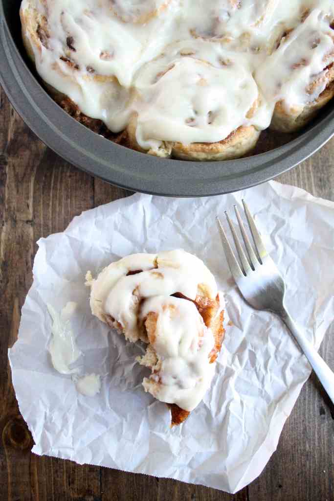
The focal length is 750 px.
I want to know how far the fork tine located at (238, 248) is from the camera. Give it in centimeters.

49.1 centimeters.

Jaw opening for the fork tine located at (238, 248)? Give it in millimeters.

4 millimeters.

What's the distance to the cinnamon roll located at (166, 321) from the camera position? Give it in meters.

0.455 meters.

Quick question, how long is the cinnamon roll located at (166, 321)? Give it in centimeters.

9.9 centimeters.

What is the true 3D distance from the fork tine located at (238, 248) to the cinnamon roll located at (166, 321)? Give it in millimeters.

74 millimeters.

